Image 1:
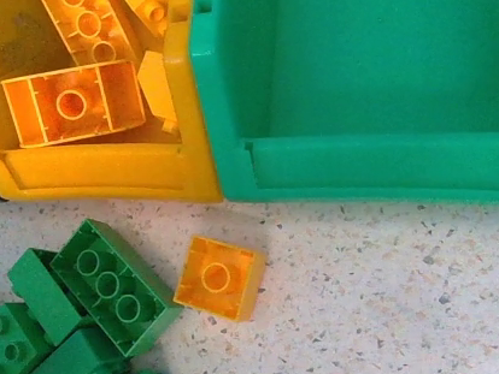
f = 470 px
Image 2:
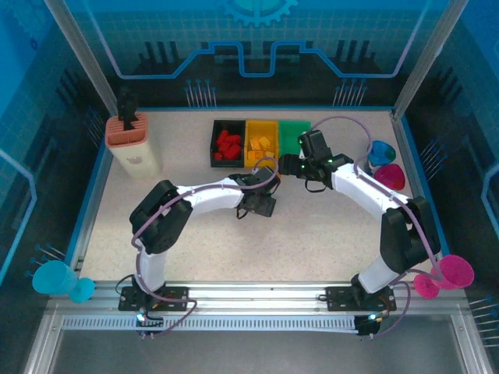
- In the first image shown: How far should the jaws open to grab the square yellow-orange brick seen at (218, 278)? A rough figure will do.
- roughly 34 millimeters
